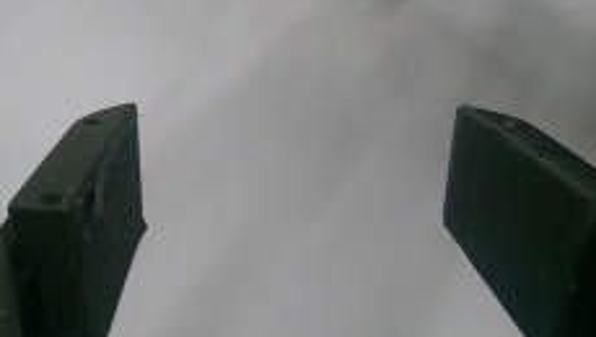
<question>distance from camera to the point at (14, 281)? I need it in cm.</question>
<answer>The point at (14, 281) sits about 6.5 cm away.</answer>
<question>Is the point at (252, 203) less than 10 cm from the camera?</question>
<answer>Nope</answer>
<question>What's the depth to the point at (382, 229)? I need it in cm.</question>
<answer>Its depth is about 23.8 cm.</answer>
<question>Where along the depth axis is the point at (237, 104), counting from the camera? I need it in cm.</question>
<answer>Roughly 23.9 cm.</answer>
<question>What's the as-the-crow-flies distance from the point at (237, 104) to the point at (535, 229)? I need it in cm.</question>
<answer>My estimate is 16.8 cm.</answer>
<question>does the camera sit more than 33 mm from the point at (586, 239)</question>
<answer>Yep</answer>
